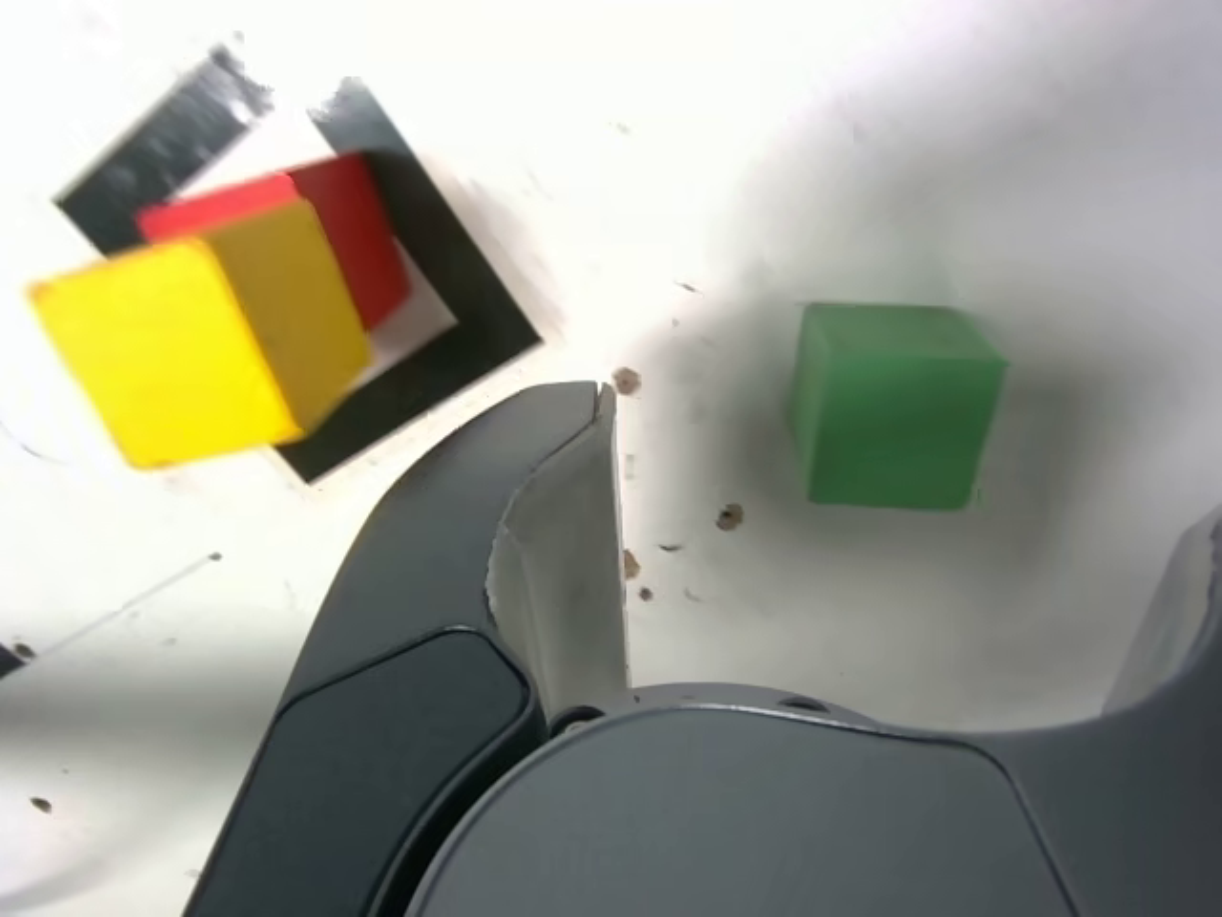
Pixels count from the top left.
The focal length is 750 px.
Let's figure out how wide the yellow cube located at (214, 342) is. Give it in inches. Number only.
2.1
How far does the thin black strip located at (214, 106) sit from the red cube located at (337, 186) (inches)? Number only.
1.9
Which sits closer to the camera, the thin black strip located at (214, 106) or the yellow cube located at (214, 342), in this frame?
yellow cube
